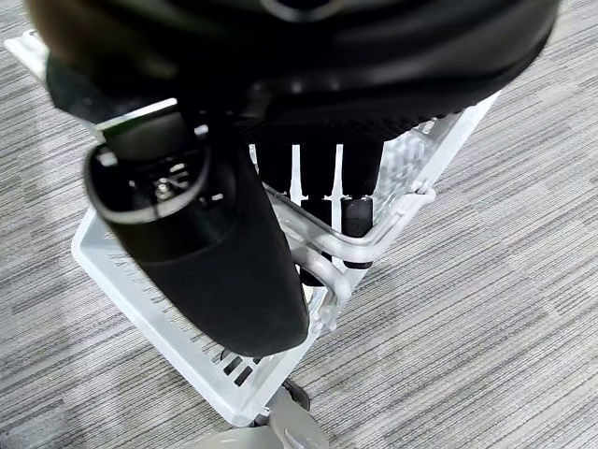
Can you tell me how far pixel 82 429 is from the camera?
558mm

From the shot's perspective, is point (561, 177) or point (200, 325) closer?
point (200, 325)

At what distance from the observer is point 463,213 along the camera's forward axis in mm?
681

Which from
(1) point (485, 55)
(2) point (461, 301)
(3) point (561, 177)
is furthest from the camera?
(3) point (561, 177)

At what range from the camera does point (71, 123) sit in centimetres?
84.4

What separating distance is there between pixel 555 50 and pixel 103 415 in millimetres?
1526

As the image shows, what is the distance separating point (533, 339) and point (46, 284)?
3.563 ft

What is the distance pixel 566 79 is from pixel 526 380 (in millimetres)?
850

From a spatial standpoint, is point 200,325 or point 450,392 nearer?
point 200,325

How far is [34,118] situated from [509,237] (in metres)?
1.362

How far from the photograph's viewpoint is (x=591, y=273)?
2.009 ft

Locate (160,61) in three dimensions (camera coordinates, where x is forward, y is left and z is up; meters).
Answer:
(0.043, 0.021, 0.026)

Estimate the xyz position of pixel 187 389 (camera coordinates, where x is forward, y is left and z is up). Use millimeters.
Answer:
(576, 226, -317)

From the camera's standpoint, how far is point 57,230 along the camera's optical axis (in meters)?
0.719

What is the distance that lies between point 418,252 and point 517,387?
315 millimetres

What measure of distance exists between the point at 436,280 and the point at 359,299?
0.179 meters

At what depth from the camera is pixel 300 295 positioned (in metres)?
0.087

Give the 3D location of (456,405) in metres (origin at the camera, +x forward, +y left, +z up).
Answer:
(0.540, -0.303, -0.329)

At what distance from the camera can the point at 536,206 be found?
67.7 cm

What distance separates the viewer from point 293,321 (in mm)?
90

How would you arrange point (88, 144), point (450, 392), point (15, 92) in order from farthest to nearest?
point (15, 92) → point (88, 144) → point (450, 392)

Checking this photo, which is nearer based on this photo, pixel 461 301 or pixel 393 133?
pixel 393 133

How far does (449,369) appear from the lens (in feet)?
1.848
